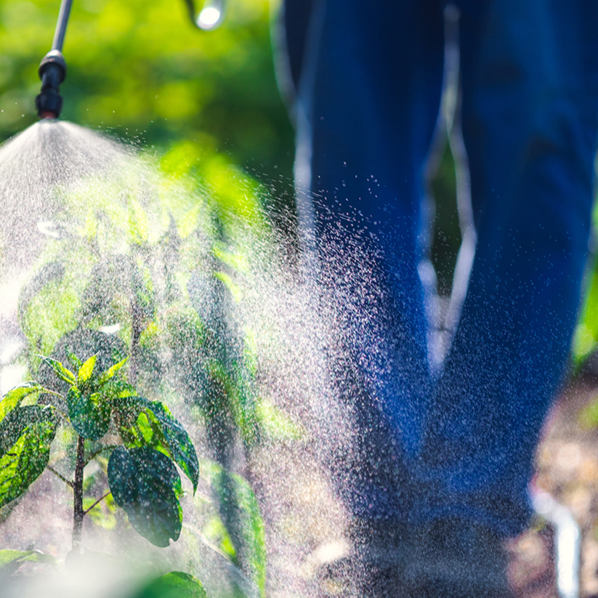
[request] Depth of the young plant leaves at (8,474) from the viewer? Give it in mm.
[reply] 756 mm
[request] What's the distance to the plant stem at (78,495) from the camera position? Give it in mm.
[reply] 793 mm
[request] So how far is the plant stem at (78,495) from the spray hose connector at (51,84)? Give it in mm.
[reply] 425 mm
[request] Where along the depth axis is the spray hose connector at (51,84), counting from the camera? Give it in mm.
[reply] 1003 mm
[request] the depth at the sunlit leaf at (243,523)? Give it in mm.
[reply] 861 mm
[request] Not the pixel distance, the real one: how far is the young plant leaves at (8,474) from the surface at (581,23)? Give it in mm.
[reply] 779 mm
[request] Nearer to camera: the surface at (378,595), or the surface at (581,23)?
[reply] the surface at (378,595)
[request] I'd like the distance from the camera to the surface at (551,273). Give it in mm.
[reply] 1073 mm
